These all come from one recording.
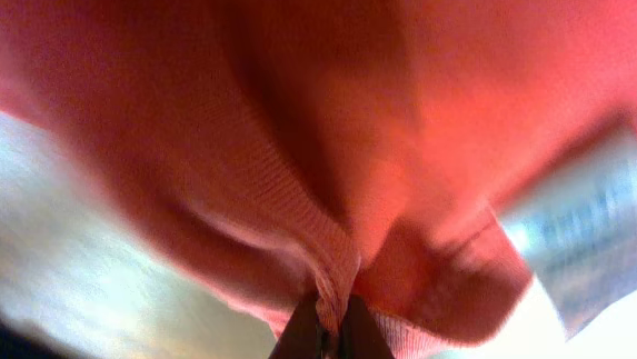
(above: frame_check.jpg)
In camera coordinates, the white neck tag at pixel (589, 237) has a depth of 11.8 centimetres.
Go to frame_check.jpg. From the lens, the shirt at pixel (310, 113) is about 12.1 centimetres away.
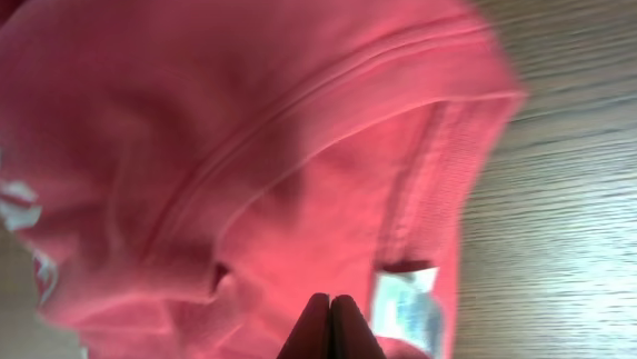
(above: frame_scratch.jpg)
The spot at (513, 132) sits 14.3 centimetres from the camera.
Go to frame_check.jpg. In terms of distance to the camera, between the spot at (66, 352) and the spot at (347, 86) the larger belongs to the spot at (66, 352).
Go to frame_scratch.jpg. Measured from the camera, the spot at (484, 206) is 15.6 centimetres away.
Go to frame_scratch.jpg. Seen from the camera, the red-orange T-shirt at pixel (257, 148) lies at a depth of 17.0 centimetres.
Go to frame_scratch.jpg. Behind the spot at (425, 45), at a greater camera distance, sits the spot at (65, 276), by 6.8 centimetres.
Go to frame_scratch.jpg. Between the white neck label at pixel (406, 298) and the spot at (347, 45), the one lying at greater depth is the white neck label at pixel (406, 298).
